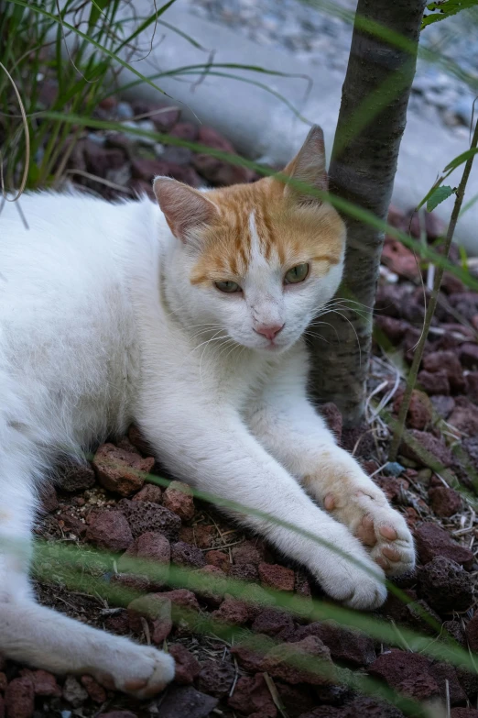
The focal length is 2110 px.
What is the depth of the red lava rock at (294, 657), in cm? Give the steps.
Opposite edges: (263, 662), (333, 662)
Physical size ≈ 3.4 cm
Size in the image = 333 - 263 = 70 px
Distance = focal length * physical size / size in the image = 2110 * 3.4 / 70 = 102.5 cm
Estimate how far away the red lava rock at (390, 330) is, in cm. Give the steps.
Opposite edges: (375, 320), (404, 336)
Physical size ≈ 2.1 cm
Size in the image = sqrt((404 - 375)^2 + (336 - 320)^2) = 33 px
Distance = focal length * physical size / size in the image = 2110 * 2.1 / 33 = 134.3 cm
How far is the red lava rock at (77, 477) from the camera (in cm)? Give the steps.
Opposite edges: (54, 478), (95, 478)
Physical size ≈ 2.2 cm
Size in the image = 95 - 54 = 41 px
Distance = focal length * physical size / size in the image = 2110 * 2.2 / 41 = 113.2 cm
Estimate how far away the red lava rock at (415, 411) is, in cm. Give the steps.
Opposite edges: (415, 389), (415, 429)
Physical size ≈ 2.3 cm
Size in the image = 429 - 389 = 40 px
Distance = focal length * physical size / size in the image = 2110 * 2.3 / 40 = 121.3 cm
